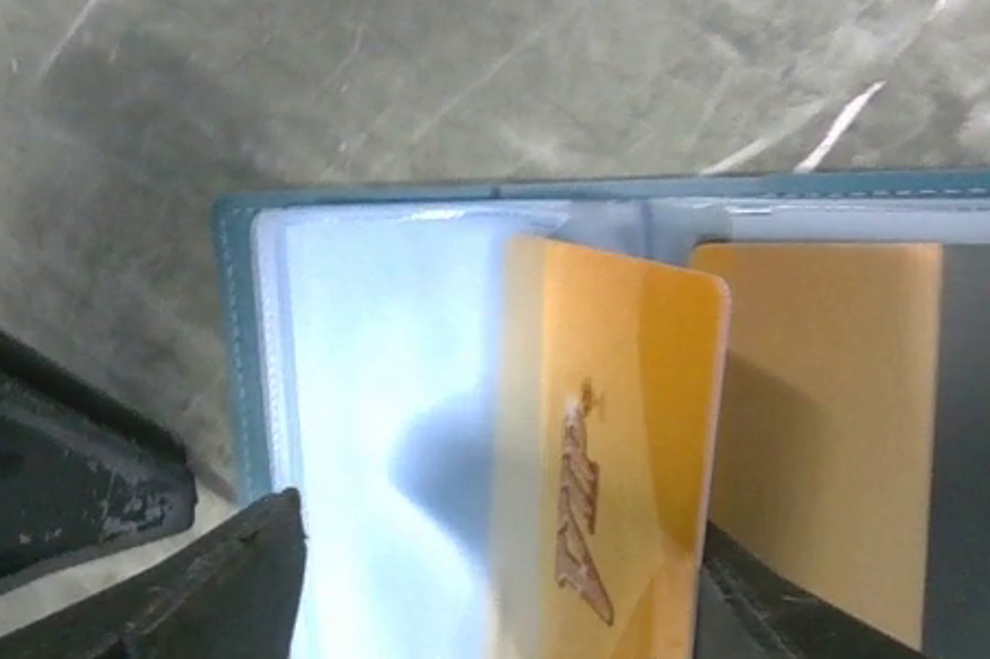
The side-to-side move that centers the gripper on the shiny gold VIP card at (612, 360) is 20 mm right.
